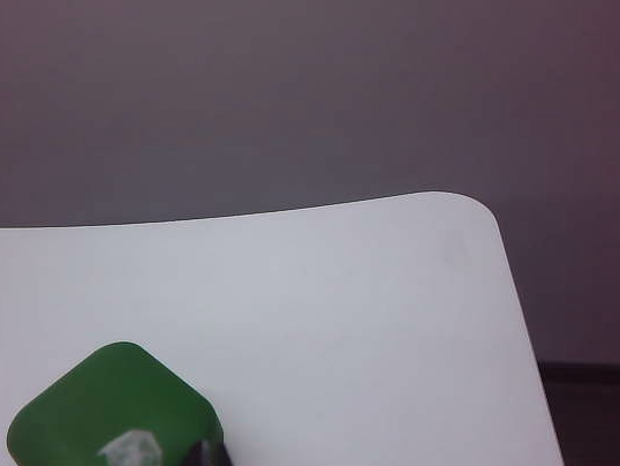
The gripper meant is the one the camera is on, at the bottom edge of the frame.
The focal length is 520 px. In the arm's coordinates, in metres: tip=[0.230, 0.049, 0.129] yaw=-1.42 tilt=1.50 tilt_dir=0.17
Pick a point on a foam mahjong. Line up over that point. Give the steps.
Foam mahjong: at (96, 427)
Going straight down, the gripper lands: below the picture
Error right in the picture: about -0.100 m
Error up in the picture: about 0.103 m
Picture right, in the arm's axes = (cos(yaw), sin(yaw)) = (cos(-1.42), sin(-1.42)) = (0.150, -0.989)
Picture up, in the arm's axes = (-sin(yaw), cos(yaw)) = (0.989, 0.150)
Move = error right * picture right + error up * picture up = -0.100 * (0.150, -0.989) + 0.103 * (0.989, 0.150) = (0.087, 0.114) m
New position = tip + move = (0.230, 0.049) + (0.087, 0.114) = (0.317, 0.163) m
Length of the move = sqrt(0.087^2 + 0.114^2) = 0.143 m
Lined up before moving (within 0.02 m)? 0.143 >= 0.02, so no
